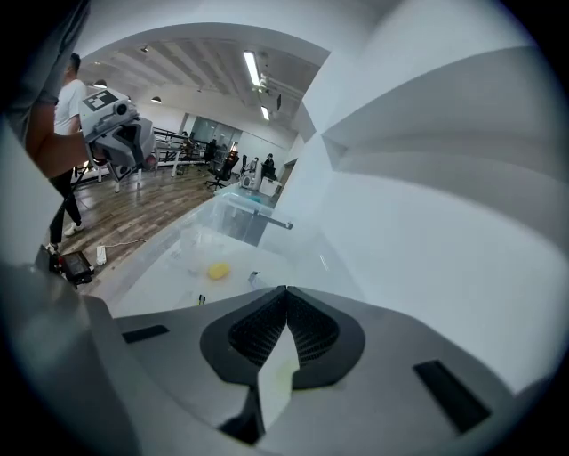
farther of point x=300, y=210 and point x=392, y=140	point x=300, y=210
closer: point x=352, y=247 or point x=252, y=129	point x=352, y=247
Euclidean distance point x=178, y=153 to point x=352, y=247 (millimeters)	4357
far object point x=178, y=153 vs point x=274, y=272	point x=178, y=153
